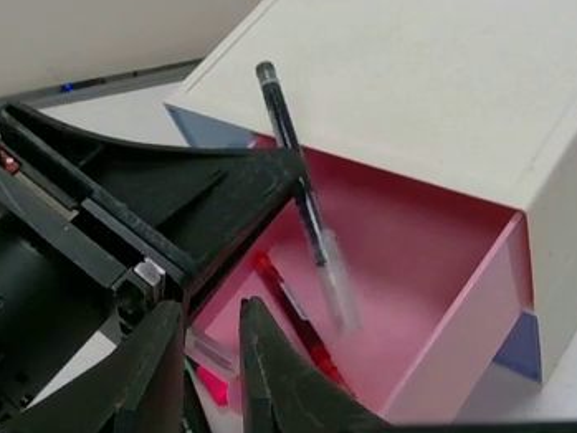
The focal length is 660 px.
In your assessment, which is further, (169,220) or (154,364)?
(169,220)

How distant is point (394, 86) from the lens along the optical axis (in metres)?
0.339

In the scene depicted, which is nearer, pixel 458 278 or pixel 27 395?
pixel 27 395

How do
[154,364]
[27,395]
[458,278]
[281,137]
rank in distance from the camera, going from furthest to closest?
[458,278], [281,137], [27,395], [154,364]

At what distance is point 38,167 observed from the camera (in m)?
0.236

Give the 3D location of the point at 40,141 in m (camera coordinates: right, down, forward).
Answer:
(-0.091, -0.028, 0.235)

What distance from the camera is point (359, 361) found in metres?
0.326

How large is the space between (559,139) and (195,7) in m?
0.493

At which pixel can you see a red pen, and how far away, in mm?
(290,306), 356 mm

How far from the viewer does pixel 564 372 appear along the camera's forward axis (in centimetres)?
38.3

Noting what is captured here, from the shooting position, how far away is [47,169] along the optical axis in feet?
0.770

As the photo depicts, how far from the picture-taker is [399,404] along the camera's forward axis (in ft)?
0.806

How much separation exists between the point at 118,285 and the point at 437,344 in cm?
12.3

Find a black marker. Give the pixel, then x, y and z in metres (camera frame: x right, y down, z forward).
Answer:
[200,430], at (-0.056, 0.137, 0.413)

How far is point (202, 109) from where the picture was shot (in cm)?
38.0

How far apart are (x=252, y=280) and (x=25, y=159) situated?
174mm

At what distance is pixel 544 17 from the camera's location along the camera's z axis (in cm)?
33.7

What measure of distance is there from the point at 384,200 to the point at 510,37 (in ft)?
0.357

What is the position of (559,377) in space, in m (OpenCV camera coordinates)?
(0.154, 0.092, 0.382)
